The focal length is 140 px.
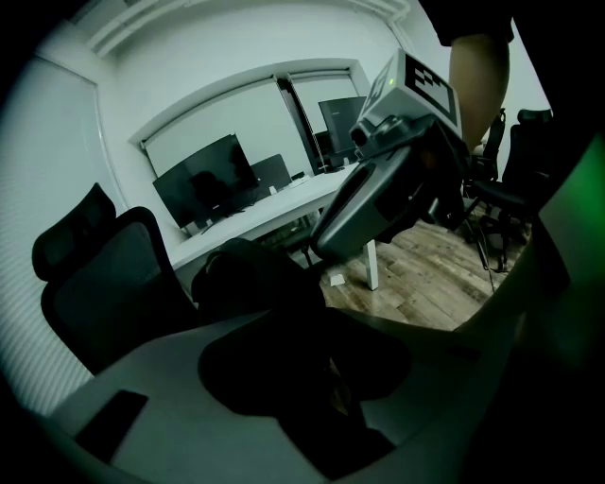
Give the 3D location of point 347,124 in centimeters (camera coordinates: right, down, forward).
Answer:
(32.5, -83.4, 84.9)

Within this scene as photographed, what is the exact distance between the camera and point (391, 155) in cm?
8.6

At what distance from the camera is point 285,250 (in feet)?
5.501

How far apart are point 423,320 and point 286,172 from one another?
4.470 feet

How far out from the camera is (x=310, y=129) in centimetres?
121.0

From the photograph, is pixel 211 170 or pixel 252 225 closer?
pixel 252 225

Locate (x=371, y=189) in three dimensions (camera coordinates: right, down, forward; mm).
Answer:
(45, -32, 85)

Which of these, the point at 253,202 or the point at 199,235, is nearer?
the point at 199,235

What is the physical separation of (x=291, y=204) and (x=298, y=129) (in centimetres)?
114.5

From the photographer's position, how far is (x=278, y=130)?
1116 millimetres

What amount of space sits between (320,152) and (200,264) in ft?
4.630

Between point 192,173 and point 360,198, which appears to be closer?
point 360,198

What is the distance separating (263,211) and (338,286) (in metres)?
0.830

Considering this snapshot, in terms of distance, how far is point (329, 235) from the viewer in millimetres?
98

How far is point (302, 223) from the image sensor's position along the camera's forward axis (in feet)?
6.236

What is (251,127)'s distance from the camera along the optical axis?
3.403 ft

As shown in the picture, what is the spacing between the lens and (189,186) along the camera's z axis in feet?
2.484
